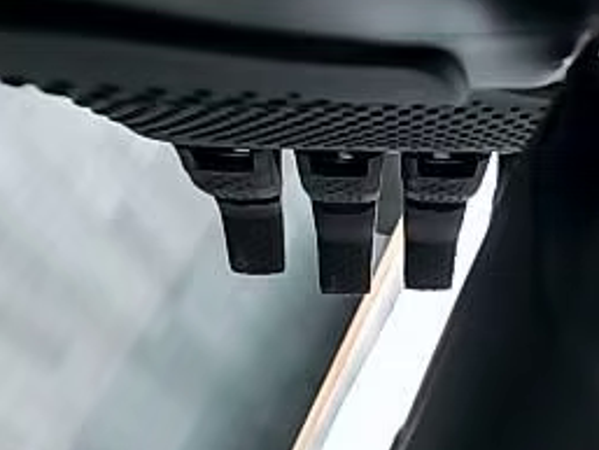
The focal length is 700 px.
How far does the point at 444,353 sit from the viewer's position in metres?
0.067

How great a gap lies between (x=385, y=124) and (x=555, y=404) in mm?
43

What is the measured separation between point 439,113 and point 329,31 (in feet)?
0.087

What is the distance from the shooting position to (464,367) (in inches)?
2.48

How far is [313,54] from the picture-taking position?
64mm

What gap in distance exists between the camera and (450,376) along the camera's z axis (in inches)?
2.55

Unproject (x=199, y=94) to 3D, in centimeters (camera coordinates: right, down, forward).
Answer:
(-1.0, -1.3, 7.7)

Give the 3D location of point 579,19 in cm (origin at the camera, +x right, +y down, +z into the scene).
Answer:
(2.3, -1.7, 5.6)

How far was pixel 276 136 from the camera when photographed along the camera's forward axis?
96 millimetres

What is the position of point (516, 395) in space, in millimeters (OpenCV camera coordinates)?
(19, 15, 58)

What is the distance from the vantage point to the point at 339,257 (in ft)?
0.633

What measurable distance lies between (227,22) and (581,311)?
3.7cm

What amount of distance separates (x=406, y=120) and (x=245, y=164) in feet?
0.224

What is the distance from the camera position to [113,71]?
71 mm

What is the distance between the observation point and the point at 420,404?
0.069 metres

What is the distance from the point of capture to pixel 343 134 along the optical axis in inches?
3.64
